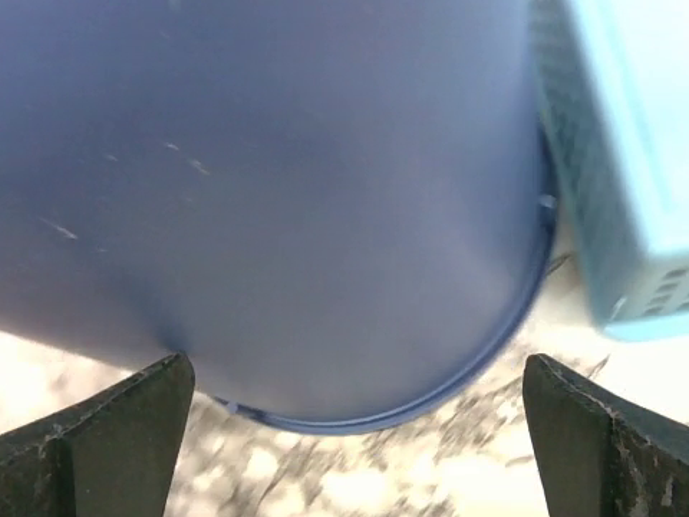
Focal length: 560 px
depth at the spot at pixel (329, 486): 28.1 cm.
depth of the spot at pixel (656, 256): 19.6 cm.
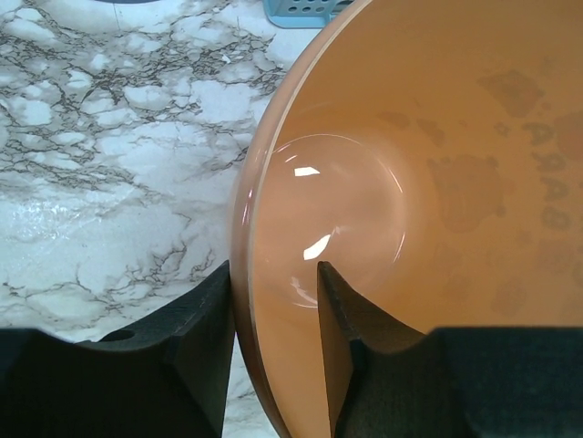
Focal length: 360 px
depth at the spot at pixel (91, 164): 31.3 cm.
depth of the spot at pixel (104, 21): 31.4 cm.
